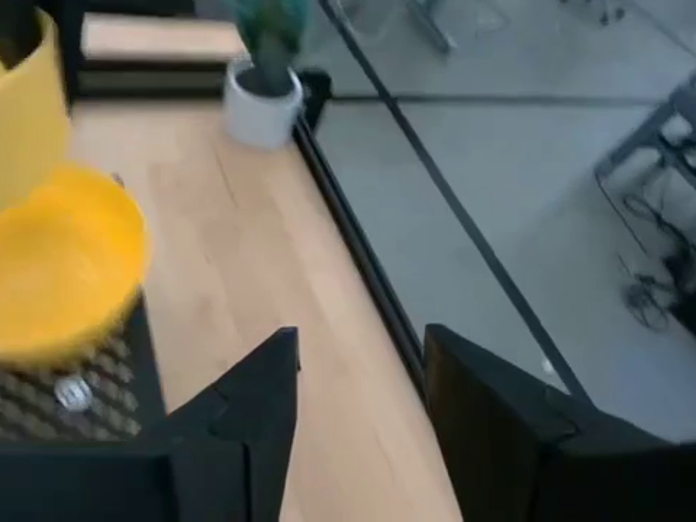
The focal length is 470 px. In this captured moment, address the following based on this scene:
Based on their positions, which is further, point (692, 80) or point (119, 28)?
point (692, 80)

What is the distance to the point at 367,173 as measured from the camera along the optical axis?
82.44 inches

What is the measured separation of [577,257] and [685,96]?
3.181 ft

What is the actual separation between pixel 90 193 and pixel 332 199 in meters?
0.369

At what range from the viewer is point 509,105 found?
2918 millimetres

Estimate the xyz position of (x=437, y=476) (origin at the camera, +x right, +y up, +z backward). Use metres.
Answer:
(0.085, -0.207, -0.453)

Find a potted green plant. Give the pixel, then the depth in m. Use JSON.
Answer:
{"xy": [267, 65], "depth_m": 0.556}

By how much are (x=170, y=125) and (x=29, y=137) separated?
461 mm

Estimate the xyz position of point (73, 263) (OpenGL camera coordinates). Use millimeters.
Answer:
(-156, -1, -253)

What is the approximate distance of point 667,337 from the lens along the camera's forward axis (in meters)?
2.124

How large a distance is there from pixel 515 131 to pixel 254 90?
2.461m

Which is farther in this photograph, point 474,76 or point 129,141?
point 474,76

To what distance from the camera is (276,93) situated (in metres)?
0.602

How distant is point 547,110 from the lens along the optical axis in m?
3.025

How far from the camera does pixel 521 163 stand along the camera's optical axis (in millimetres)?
2575

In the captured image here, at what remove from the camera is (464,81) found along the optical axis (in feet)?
9.547

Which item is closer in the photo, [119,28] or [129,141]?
[129,141]

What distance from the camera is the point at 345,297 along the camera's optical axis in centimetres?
53.7
